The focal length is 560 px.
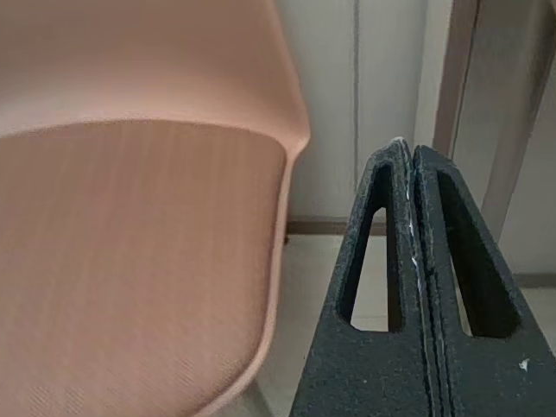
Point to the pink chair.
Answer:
[33,224]

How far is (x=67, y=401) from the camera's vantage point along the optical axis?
47.8cm

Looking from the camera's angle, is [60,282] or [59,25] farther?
[59,25]

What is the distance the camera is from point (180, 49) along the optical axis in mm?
627

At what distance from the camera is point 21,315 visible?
52.8cm

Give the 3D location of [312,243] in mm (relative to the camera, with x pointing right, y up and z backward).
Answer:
(70, -68, -1104)

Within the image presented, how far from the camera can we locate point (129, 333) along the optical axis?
1.653ft

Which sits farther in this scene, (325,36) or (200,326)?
(325,36)

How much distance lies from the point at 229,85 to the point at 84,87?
162 millimetres

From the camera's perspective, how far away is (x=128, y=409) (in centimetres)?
46.9

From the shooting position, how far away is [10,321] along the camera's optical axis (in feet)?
1.724

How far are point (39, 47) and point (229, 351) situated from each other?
385 mm

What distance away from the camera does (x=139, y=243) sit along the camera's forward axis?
556mm

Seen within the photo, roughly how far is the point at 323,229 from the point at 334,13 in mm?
486

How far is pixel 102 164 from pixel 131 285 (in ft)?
0.518

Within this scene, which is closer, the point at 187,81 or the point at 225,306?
the point at 225,306

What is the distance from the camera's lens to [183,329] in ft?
1.630

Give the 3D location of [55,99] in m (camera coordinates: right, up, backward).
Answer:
(-0.248, 0.124, -0.672)
